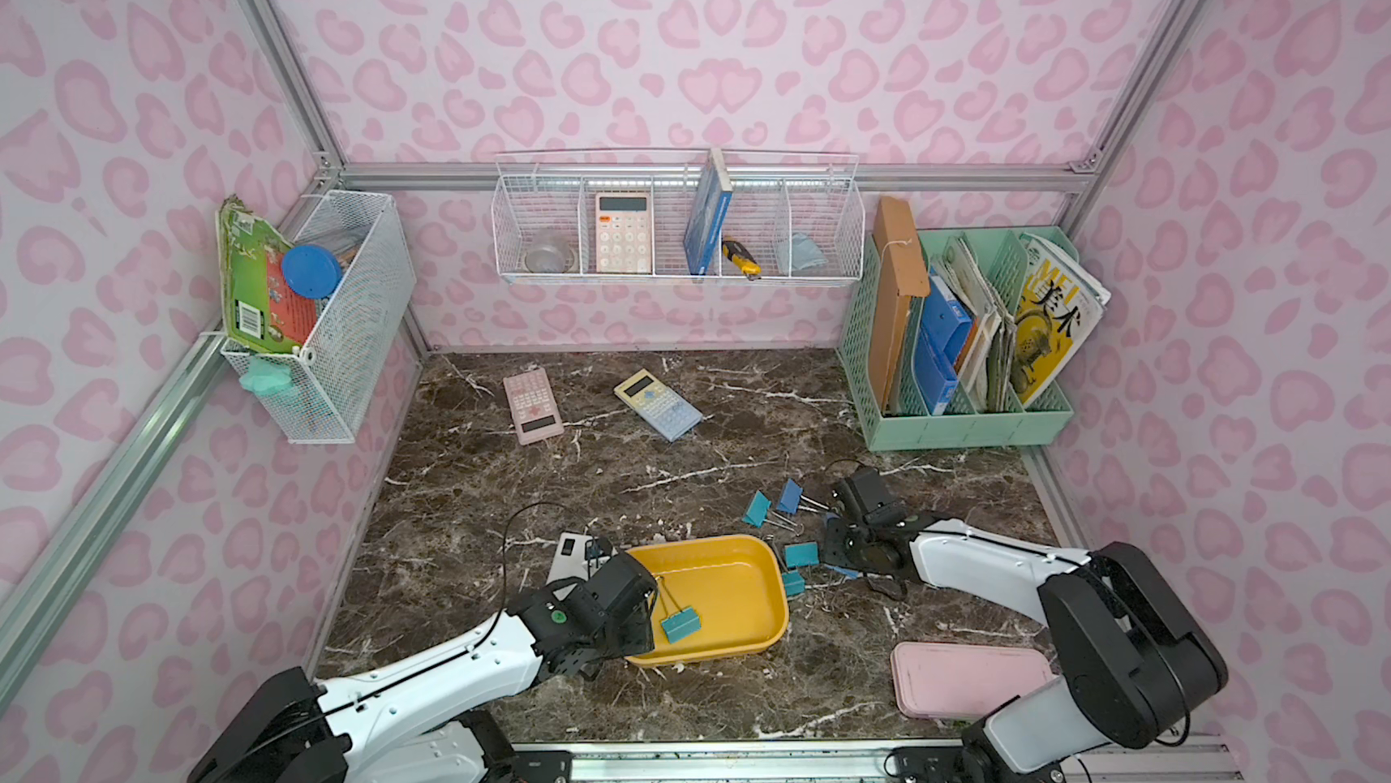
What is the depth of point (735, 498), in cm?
101.1
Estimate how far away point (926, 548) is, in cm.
63.7
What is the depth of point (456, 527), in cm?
98.6
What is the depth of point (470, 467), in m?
1.057
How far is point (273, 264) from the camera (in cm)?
75.5
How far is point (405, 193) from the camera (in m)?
1.015
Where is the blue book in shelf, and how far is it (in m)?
(707, 219), 0.896 m
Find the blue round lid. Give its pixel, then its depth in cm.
(313, 273), 76.4 cm
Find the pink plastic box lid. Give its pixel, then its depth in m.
(932, 680), 0.802 m
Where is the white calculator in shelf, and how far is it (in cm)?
(621, 221), 95.5 cm
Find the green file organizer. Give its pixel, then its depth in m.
(958, 337), 0.979 m
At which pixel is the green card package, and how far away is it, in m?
(260, 311), 0.707 m
